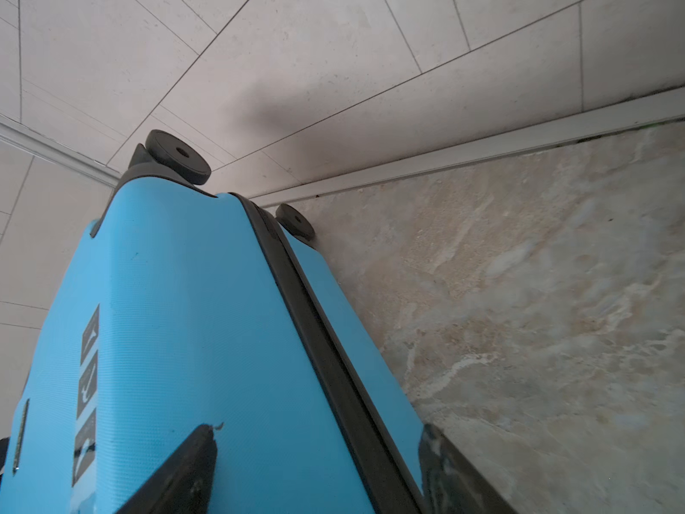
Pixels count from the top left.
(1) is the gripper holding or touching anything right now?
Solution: The fingers are open at the bottom of the view and don't appear to be gripping anything, though I can't tell if they're touching the surface behind them.
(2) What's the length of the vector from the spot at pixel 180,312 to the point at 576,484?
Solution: roughly 9.7 inches
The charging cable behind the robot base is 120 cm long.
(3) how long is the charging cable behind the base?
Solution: The charging cable is 120 cm long.
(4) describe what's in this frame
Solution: A light blue hard-sided suitcase with dark wheels and a dark seam fills the left and centre, next to a marbled beige surface and pale panels with thin dark lines, with two dark gripper fingers at the bottom edge.
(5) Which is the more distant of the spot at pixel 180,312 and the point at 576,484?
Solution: the point at 576,484
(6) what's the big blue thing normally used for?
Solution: It's a suitcase, normally used to carry clothes and belongings when travelling.
